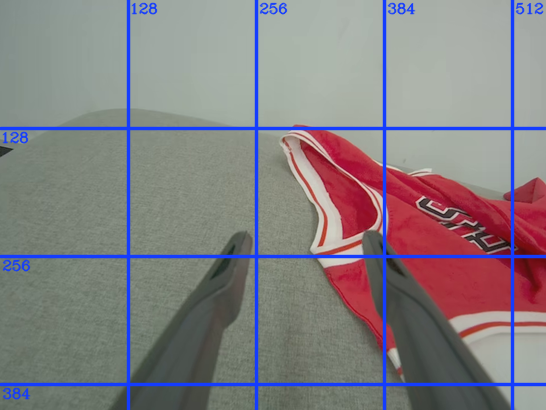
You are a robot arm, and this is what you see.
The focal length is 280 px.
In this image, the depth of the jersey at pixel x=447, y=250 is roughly 20.1 centimeters.
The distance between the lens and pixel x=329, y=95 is 57.3 centimeters.
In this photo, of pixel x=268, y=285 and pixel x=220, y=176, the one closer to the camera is pixel x=268, y=285.
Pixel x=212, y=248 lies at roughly 19.4 centimeters from the camera.
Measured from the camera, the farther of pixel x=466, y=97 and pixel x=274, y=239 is pixel x=466, y=97.
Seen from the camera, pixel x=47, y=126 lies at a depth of 70.9 centimeters.
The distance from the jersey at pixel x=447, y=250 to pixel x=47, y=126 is 87.5 centimeters.
